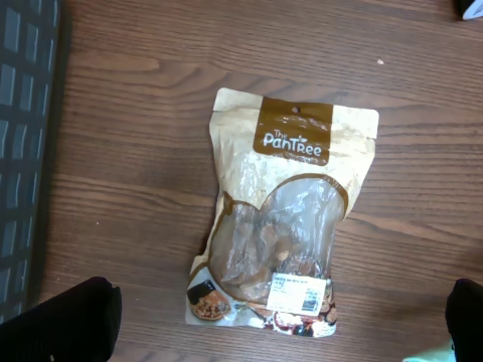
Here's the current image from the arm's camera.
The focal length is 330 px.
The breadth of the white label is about 4.9 centimeters.
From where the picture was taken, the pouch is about 29.7 centimeters away.
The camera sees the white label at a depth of 29.6 centimeters.
